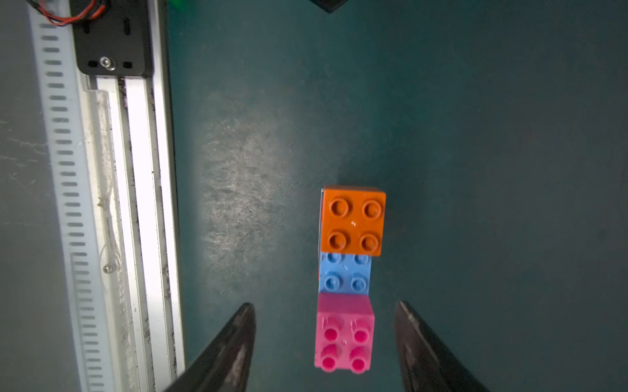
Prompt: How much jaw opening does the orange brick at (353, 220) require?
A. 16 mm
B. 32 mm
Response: B. 32 mm

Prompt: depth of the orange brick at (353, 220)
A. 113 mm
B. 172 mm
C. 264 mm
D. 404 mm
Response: A. 113 mm

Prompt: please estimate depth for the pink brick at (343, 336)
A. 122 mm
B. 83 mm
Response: A. 122 mm

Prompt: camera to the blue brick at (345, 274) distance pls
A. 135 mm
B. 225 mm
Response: A. 135 mm

